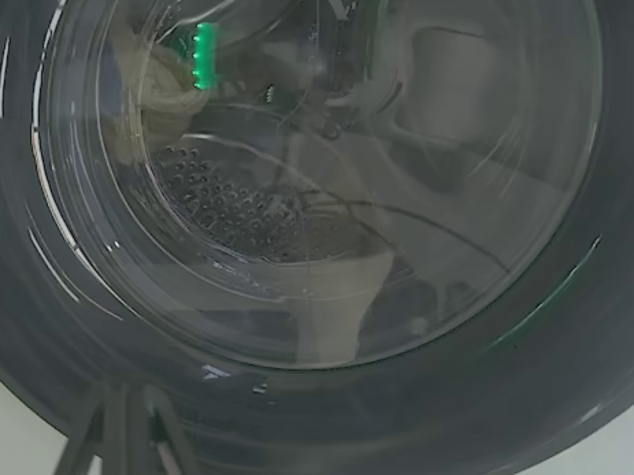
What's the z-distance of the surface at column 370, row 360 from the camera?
0.41 meters
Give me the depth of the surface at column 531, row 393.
0.38 meters
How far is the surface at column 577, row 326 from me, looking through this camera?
0.37 meters
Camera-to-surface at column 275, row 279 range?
0.41 meters
